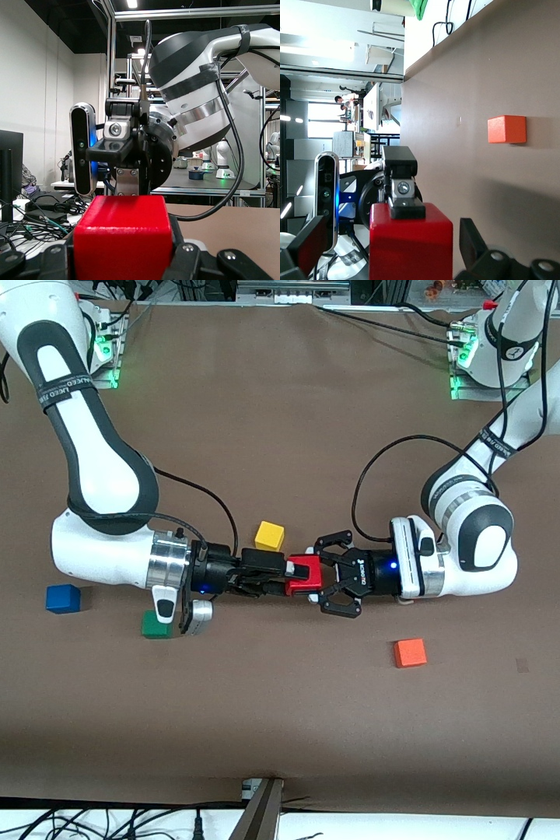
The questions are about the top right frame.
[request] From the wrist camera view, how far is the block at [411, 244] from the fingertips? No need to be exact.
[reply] 2 cm.
